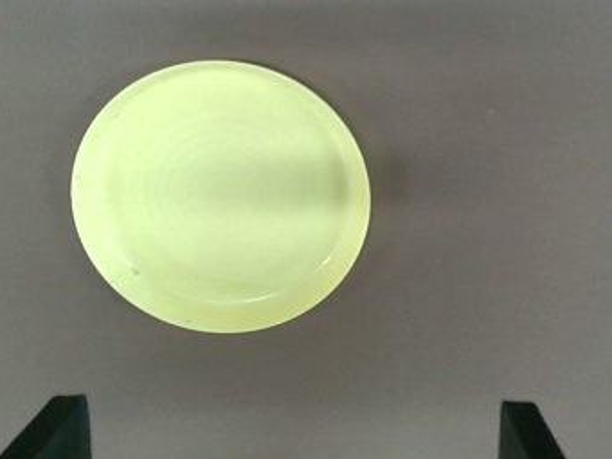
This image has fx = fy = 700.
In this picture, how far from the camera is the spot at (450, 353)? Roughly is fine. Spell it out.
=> Fifty-one centimetres.
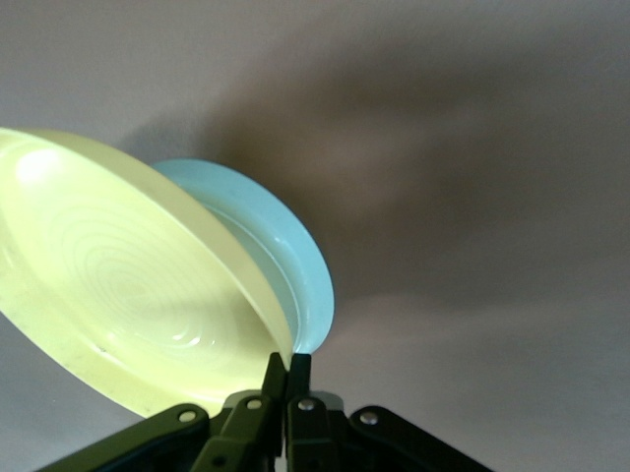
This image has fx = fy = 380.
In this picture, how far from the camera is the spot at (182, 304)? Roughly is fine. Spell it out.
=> Sixteen centimetres.
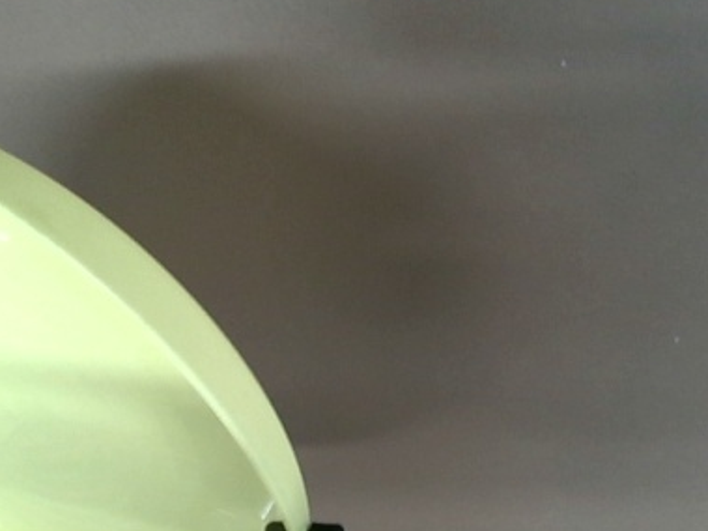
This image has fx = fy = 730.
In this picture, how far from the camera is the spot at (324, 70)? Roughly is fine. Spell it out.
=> Twenty-eight centimetres.
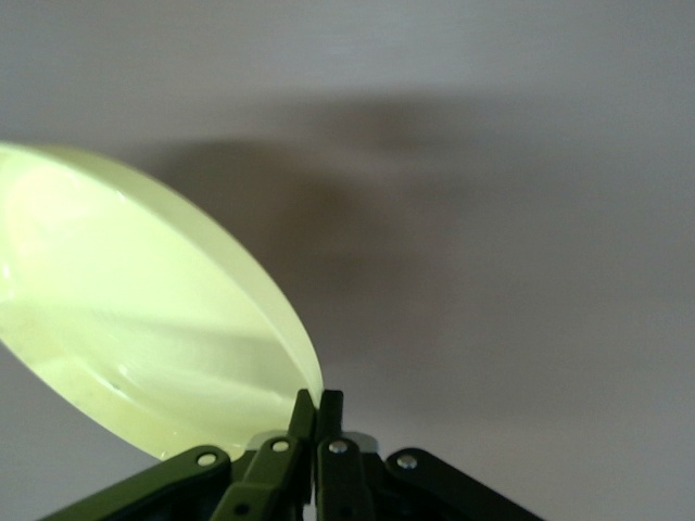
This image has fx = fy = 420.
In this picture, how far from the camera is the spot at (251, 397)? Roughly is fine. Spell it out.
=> Eighteen centimetres.
